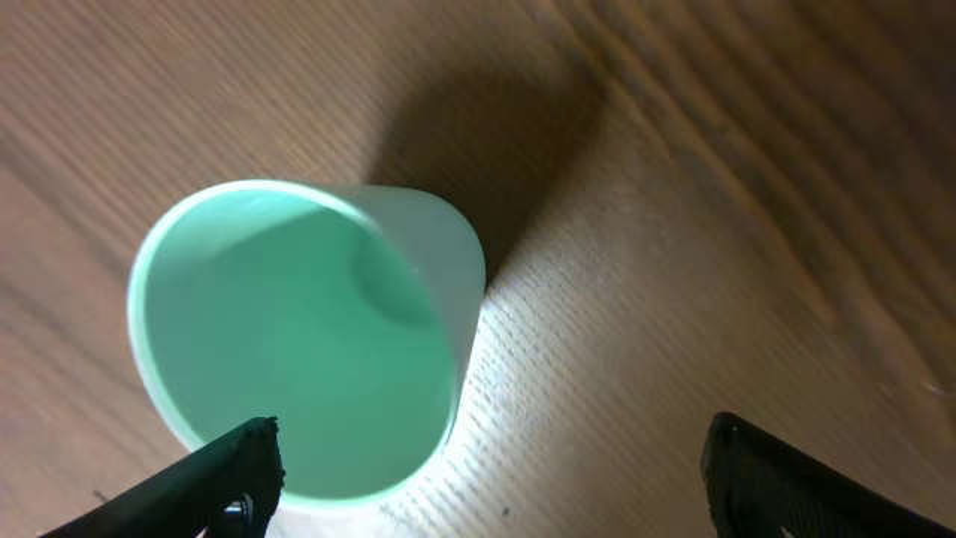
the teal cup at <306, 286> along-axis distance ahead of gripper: 68mm.
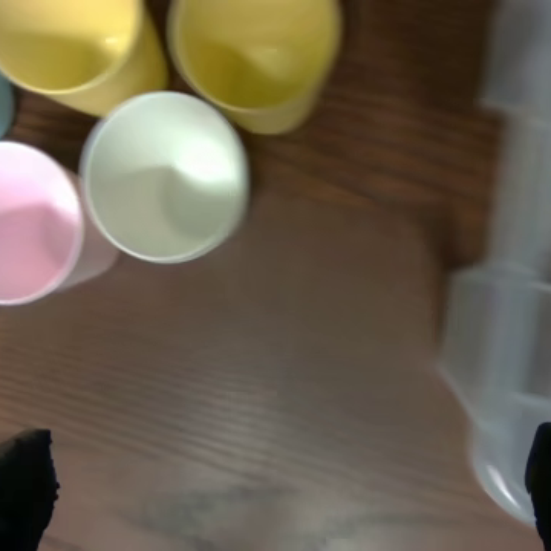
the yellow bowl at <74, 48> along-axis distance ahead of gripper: 230mm.
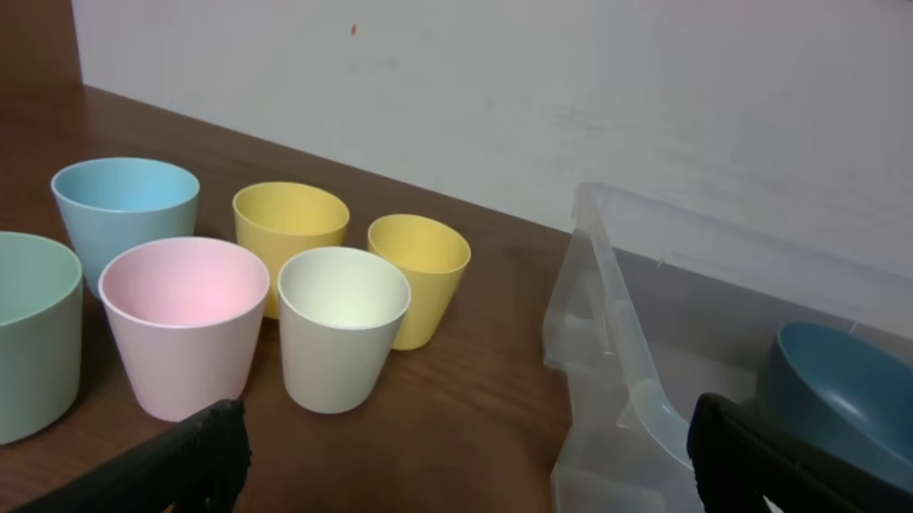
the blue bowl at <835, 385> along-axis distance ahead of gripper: 216mm.
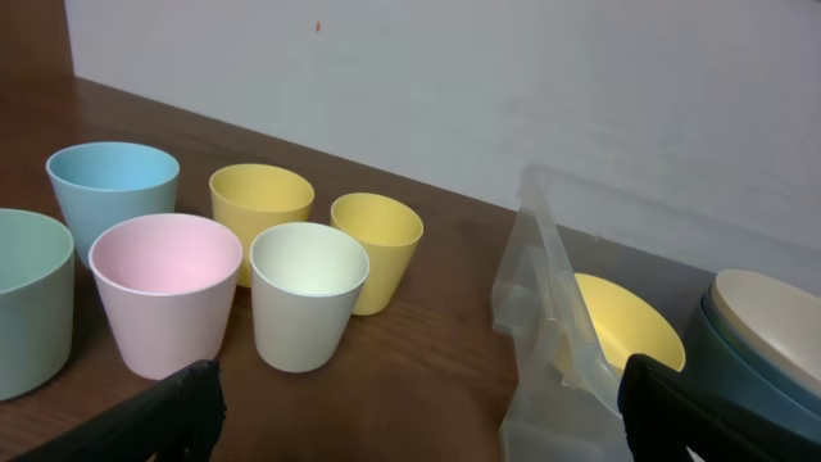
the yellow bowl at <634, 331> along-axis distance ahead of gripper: 219mm.
